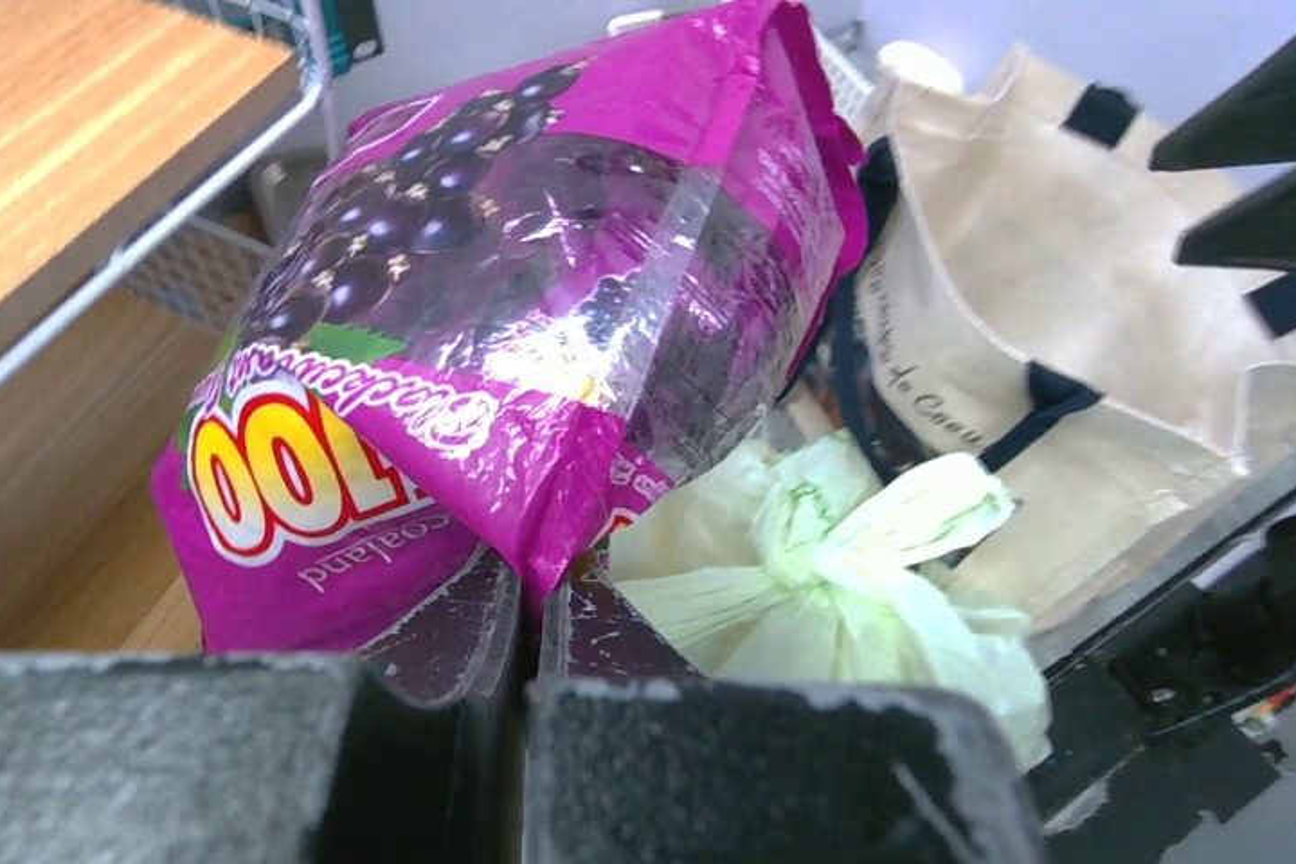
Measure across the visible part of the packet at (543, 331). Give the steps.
Actual size ≈ 14.9 cm
Endpoints: (177, 443), (862, 235)
Apparent size = sqrt((862 - 177)^2 + (443 - 235)^2) = 716 px
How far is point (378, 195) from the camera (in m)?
0.146
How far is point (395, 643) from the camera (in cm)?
8.5
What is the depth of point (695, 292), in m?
0.123
